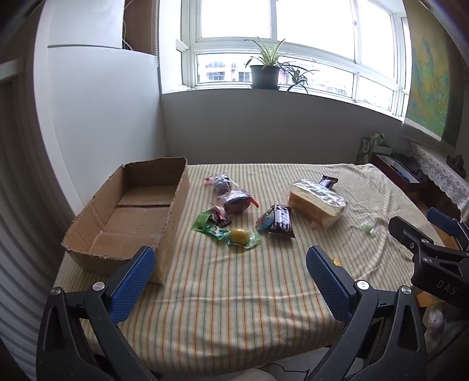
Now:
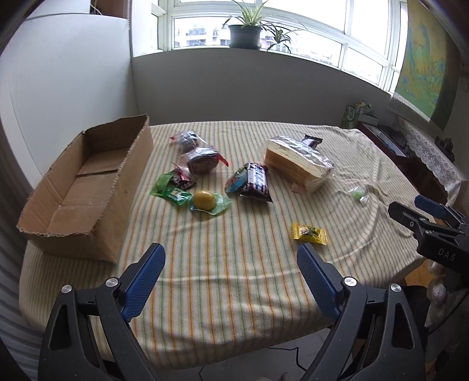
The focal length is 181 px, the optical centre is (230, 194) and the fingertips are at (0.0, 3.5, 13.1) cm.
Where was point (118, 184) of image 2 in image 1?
[170, 220]
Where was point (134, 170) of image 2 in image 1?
[178, 207]
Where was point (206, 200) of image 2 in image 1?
[241, 236]
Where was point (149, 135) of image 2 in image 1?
[187, 176]
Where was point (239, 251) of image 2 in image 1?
[268, 278]
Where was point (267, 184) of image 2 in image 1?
[290, 222]
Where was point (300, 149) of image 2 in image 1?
[318, 191]
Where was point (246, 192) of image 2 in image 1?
[274, 229]
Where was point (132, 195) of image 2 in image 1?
[176, 229]
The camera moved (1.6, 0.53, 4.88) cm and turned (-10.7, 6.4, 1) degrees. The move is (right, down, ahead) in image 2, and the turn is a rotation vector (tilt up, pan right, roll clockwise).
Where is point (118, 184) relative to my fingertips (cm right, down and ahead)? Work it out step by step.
In image 1: (170, 220)
Lens distortion: too large to triangulate
Depth: about 15.9 cm
Right of the camera: about -11.5 cm
Down from the camera: about -1.1 cm
From the fingertips = (right, down, depth) - fingertips = (-11.5, -1.1, 15.9) - (0.0, 3.5, 13.1) = (-11.5, -4.6, 2.8) cm
Between the fingers? no
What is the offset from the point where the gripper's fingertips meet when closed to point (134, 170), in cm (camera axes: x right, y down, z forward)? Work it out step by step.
In image 1: (178, 207)
Lens distortion: too large to triangulate
Depth: about 21.0 cm
Right of the camera: about -12.6 cm
Down from the camera: about -3.1 cm
From the fingertips = (right, down, depth) - fingertips = (-12.6, -3.1, 21.0) - (0.0, 3.5, 13.1) = (-12.6, -6.6, 7.9) cm
Between the fingers? no
